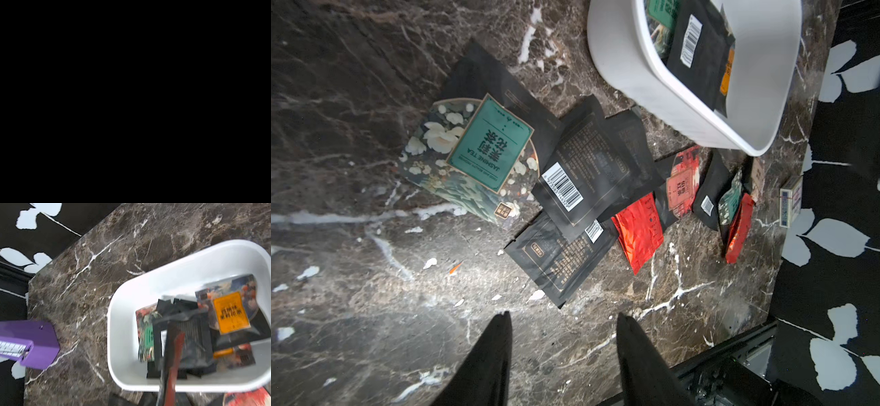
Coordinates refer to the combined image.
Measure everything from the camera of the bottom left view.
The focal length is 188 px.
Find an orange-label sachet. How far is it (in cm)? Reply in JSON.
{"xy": [231, 311], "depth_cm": 25.5}
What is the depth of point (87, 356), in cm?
44.2
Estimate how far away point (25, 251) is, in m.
0.589
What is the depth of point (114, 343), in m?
0.319
